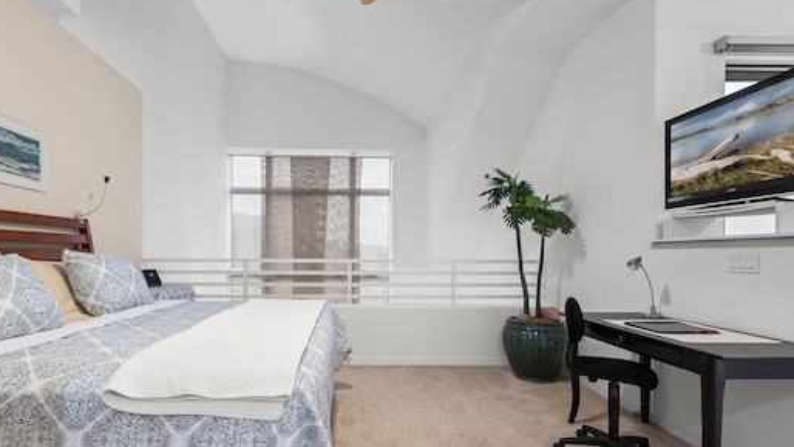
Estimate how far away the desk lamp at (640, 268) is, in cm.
266.0
